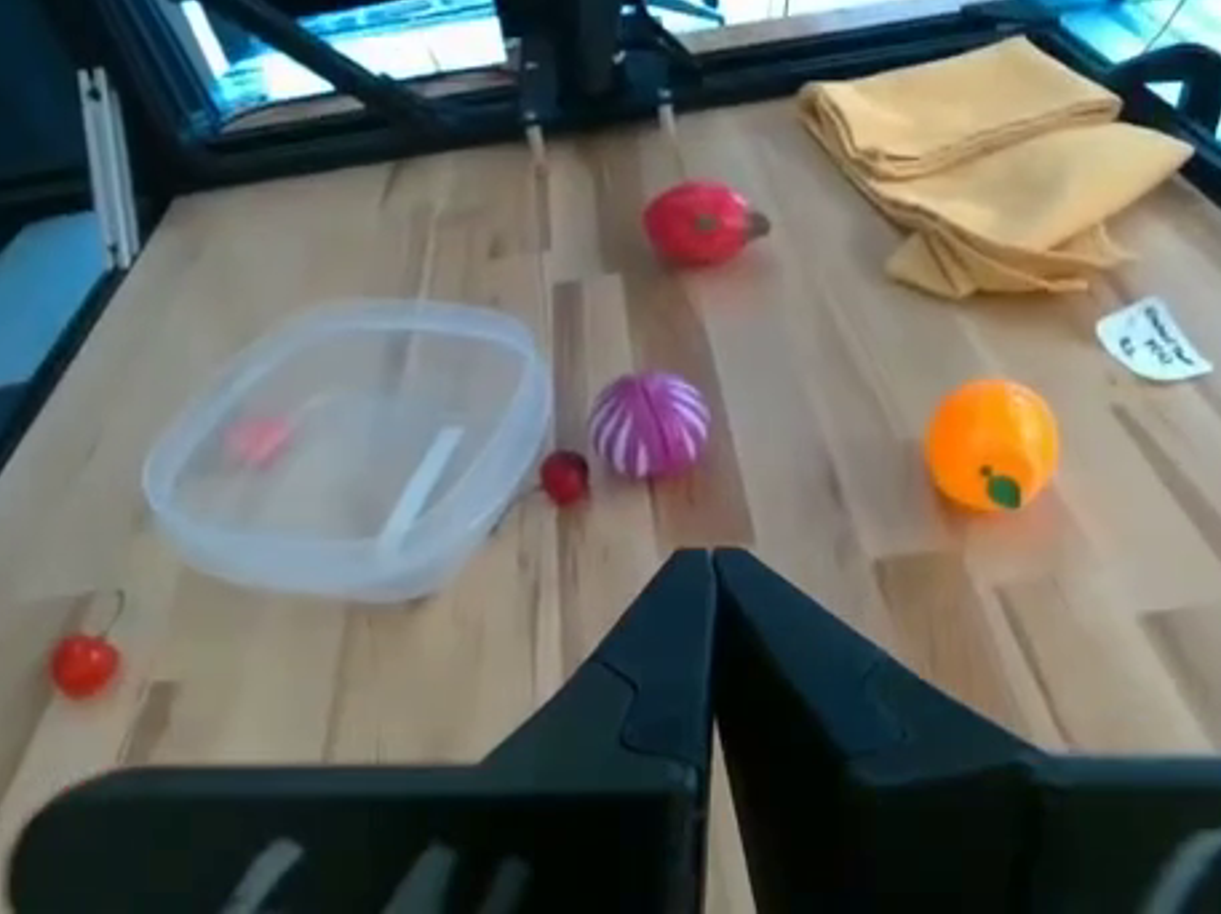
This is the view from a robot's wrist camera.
(1) Please work out how wide the red fruit at <701, 217> is. [cm] Answer in a sentence.
Solution: It's about 6.0cm across.
(2) Please work out how wide the orange fruit at <989, 444> is. [cm] Answer in a sentence.
Solution: It's about 5.3cm across.
(3) Please work out how wide the magenta striped fruit at <653, 410> is. [cm] Answer in a sentence.
Solution: It's about 5.5cm across.
(4) Which of the orange fruit at <989, 444> or the small label card at <1144, 340> is the shorter distance from the camera? Answer in a sentence.
Solution: The orange fruit is the nearer one.
